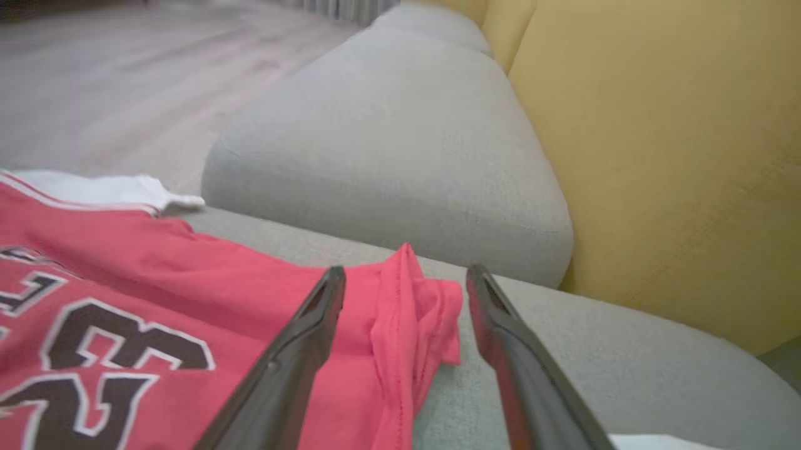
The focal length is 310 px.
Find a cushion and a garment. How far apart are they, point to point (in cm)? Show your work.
Cushion: at (382, 155), depth: about 42.8 cm
Garment: at (148, 307), depth: about 16.6 cm
Gap in the image plane: about 19.9 cm
Depth gap = 42.8 - 16.6 = 26.2 cm
Straight-line distance = sqrt(gap in the image plane^2 + depth gap^2) = sqrt(19.9^2 + 26.2^2) = 32.9 cm
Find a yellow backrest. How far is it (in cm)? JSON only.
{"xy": [654, 80], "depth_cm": 42.2}
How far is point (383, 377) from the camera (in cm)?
15.1
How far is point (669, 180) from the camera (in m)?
0.365
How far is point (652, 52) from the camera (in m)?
0.441
